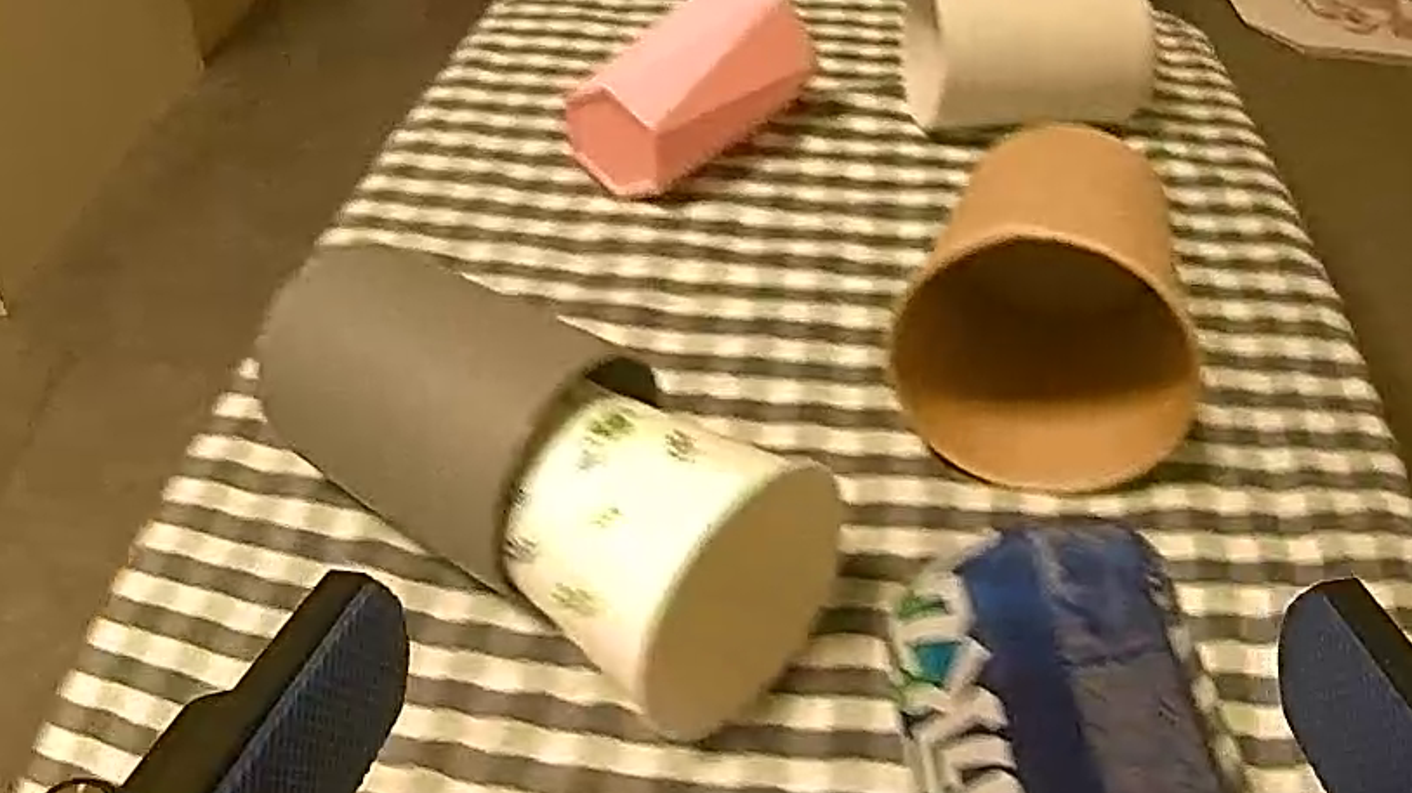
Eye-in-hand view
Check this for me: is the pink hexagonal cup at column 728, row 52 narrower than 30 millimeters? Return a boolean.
False
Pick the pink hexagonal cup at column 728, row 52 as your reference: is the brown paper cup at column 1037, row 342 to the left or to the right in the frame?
Right.
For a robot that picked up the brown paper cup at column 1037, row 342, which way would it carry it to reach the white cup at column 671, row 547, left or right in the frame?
Left.
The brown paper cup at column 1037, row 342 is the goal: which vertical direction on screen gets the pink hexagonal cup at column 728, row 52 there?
Down.
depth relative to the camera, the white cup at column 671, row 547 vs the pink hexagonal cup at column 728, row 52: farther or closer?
Closer.
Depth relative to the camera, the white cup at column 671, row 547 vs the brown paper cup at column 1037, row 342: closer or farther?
Closer.
